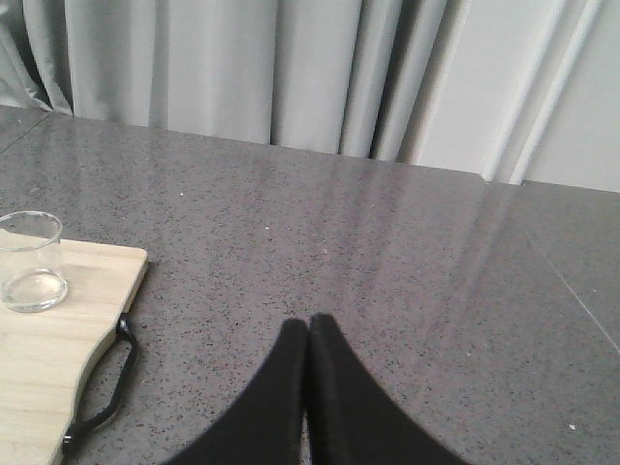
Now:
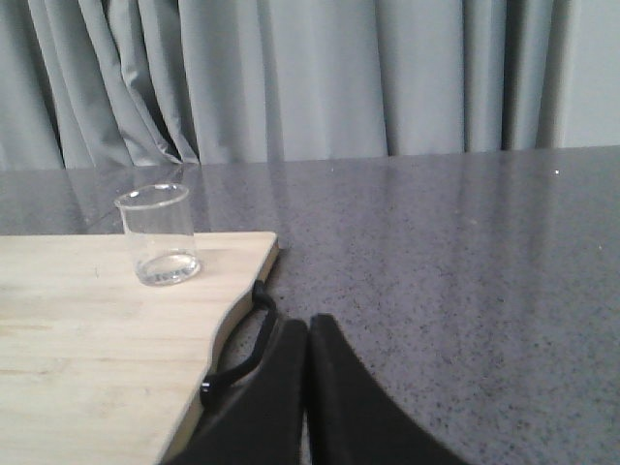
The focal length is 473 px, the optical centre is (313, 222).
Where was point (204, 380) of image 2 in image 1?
[66, 433]
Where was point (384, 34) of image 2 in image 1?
[282, 28]
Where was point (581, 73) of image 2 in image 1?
[444, 107]
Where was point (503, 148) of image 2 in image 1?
[370, 156]
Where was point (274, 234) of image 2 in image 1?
[145, 252]
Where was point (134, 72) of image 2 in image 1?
[3, 6]
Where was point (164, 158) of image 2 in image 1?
[32, 102]
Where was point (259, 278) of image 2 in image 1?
[124, 310]
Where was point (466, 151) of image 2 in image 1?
[339, 153]
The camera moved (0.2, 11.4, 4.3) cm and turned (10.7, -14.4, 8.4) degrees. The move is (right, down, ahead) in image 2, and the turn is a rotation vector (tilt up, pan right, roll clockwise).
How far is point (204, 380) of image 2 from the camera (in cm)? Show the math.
Match in image 1: (66, 433)
Lens distortion: small
Corrected for the turn = (66, 433) rotated by (-10.7, 14.4, -8.4) degrees = (223, 552)
Disparity in y = 552 - 380 = 172 px
Pixels from centre = 552 - 222 = 330 px
Depth = (focal length · move down - pixels from centre · move ahead) / disparity = (473 · 11.4 - 330 · 4.3) / 172 = (5392.2 - 1419) / 172 = 3973.2 / 172 = 23.1 cm
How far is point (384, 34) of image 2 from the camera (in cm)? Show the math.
Match in image 1: (282, 28)
Lens distortion: small
Corrected for the turn = (282, 28) rotated by (-10.7, 14.4, -8.4) degrees = (380, 121)
Disparity in y = 121 - 34 = 87 px
Pixels from centre = 121 - 222 = -101 px
Depth = (focal length · move down - pixels from centre · move ahead) / disparity = (473 · 11.4 - (-101) · 4.3) / 87 = (5392.2 - (-434.3)) / 87 = 5826.5 / 87 = 67.0 cm
